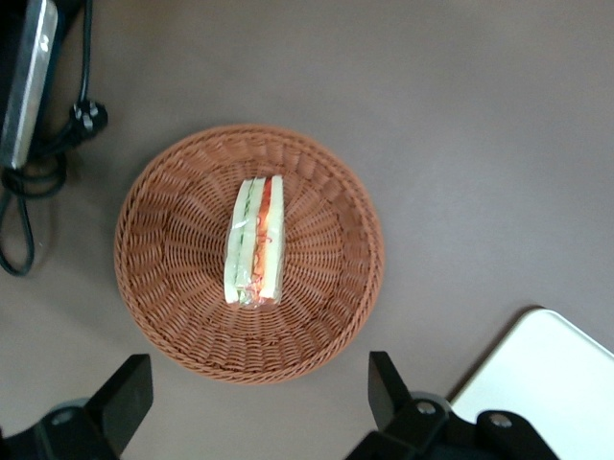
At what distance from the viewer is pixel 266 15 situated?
1.362 ft

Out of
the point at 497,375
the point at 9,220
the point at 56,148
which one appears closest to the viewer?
the point at 56,148

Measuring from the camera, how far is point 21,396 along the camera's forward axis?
0.482m

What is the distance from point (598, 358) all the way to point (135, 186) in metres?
0.625

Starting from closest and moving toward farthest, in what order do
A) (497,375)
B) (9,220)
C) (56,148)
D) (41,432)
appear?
1. (41,432)
2. (56,148)
3. (9,220)
4. (497,375)

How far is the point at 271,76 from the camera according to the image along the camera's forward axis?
42.6cm

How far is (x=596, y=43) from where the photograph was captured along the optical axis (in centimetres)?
43.6

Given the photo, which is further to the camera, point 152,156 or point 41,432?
point 152,156

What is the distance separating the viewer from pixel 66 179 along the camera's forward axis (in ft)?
1.430

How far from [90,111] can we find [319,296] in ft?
1.092

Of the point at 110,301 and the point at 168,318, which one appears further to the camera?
the point at 110,301

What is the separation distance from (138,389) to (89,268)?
38.9cm

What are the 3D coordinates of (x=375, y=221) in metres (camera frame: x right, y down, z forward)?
(0.071, -0.014, 0.403)

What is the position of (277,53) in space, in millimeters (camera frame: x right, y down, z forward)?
(-36, -207, 422)

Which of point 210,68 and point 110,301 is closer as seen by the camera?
point 210,68

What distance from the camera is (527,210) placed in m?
0.466

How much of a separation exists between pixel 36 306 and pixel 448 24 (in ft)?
1.973

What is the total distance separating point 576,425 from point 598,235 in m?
0.269

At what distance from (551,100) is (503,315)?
275 mm

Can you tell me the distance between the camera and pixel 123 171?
437 mm

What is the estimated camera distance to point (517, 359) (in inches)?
19.61

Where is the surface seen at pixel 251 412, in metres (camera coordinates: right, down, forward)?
(-0.078, 0.240, 0.500)

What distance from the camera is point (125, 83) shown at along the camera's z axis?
420 millimetres
